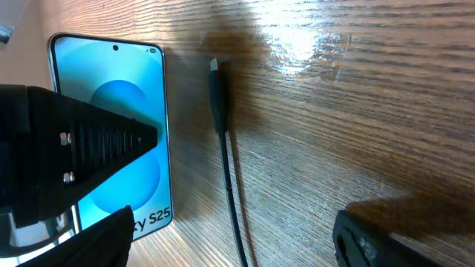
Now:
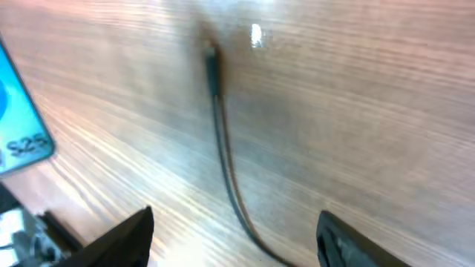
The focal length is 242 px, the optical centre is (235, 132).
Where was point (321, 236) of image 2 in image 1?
on the gripper
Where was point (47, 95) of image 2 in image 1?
hidden
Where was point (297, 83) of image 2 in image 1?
[334, 110]
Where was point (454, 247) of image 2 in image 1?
out of view
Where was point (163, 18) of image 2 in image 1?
[170, 34]
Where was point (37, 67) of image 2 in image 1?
hidden
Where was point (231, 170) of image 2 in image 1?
[246, 231]
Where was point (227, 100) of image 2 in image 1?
[238, 133]
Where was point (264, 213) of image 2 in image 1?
out of view
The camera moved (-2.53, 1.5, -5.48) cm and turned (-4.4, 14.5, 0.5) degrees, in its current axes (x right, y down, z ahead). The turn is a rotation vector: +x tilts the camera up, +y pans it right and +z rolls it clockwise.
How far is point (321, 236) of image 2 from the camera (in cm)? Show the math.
Match in image 1: it moves with the camera, so can't triangulate
Depth ~ 9.0 cm
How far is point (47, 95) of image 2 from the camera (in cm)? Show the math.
Match in image 1: hidden, so can't triangulate
Depth ~ 34.8 cm
